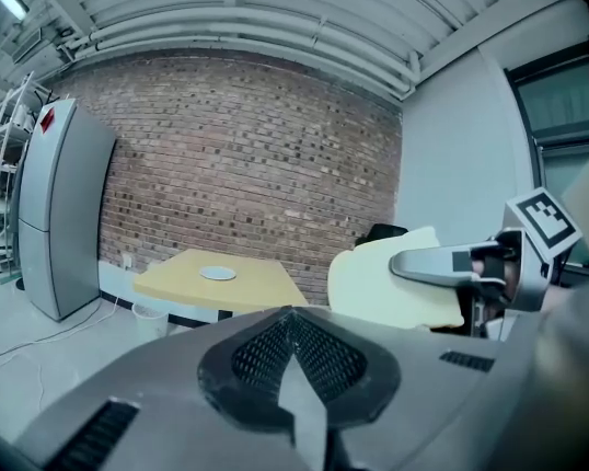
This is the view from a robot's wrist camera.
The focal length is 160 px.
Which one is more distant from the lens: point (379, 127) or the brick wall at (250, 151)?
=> point (379, 127)
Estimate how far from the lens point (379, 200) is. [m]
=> 1.47
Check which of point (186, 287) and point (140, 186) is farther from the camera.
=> point (140, 186)
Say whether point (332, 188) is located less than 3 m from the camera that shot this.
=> yes
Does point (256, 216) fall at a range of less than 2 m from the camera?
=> yes
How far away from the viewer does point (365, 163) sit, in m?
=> 1.40
